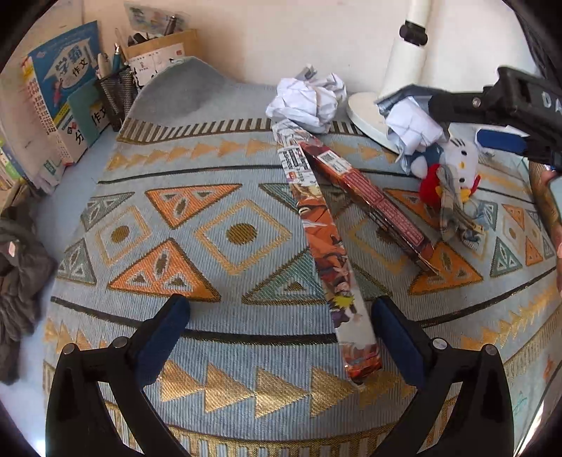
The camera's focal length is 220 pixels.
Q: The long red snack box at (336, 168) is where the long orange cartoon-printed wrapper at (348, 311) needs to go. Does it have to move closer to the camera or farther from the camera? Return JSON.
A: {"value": "farther"}
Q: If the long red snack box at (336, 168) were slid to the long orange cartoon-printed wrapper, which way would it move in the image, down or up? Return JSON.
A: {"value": "down"}
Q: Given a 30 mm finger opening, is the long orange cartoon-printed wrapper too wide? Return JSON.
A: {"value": false}
